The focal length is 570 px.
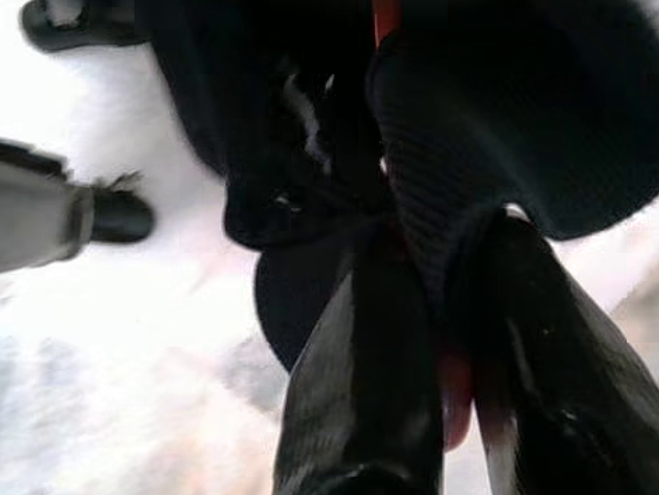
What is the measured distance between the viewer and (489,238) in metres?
0.074

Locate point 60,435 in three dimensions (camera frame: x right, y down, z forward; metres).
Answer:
(-0.327, 0.229, 0.709)

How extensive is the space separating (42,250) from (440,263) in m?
0.349

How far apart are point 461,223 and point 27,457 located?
78.5cm

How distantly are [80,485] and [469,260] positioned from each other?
0.779m

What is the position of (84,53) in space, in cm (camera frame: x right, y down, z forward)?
(-29.2, -23.1, 67.4)

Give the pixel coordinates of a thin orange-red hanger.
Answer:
[386, 16]

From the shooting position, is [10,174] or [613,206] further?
[10,174]

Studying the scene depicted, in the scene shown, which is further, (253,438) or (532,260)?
(253,438)

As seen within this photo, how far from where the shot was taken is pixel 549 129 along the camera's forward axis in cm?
7.4

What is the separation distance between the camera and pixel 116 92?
68.0cm

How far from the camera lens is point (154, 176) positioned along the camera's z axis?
693mm

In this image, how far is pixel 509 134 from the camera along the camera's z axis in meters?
0.076

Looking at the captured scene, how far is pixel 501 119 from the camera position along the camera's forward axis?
0.077m

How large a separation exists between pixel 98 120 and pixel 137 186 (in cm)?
9.0

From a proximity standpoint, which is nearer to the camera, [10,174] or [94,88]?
[10,174]

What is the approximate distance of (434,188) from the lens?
75mm

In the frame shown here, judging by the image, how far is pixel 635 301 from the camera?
32.67 inches
